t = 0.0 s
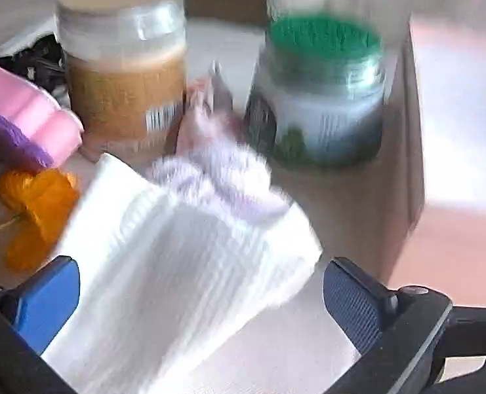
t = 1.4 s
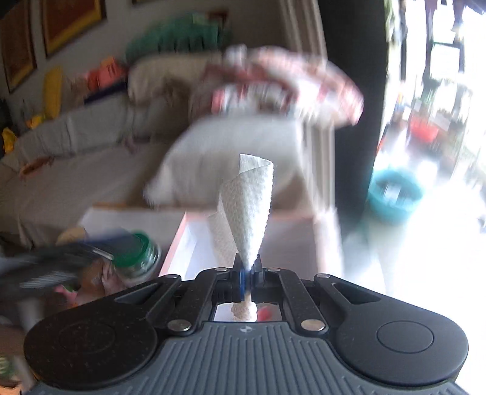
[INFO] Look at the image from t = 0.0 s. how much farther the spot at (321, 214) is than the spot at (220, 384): 3.0 inches
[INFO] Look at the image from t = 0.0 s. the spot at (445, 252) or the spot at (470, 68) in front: the spot at (445, 252)
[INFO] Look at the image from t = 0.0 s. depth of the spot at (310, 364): 8.2 inches
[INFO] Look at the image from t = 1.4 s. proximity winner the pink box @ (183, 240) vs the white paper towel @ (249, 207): the white paper towel
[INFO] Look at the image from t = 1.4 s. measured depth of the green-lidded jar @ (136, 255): 10.8 inches
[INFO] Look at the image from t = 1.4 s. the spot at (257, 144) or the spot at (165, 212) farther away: the spot at (165, 212)
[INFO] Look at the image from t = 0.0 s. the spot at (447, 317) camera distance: 3.4 inches
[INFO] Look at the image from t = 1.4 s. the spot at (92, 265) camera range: 11.6 inches
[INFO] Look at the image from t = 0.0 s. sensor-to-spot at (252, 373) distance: 8.0 inches
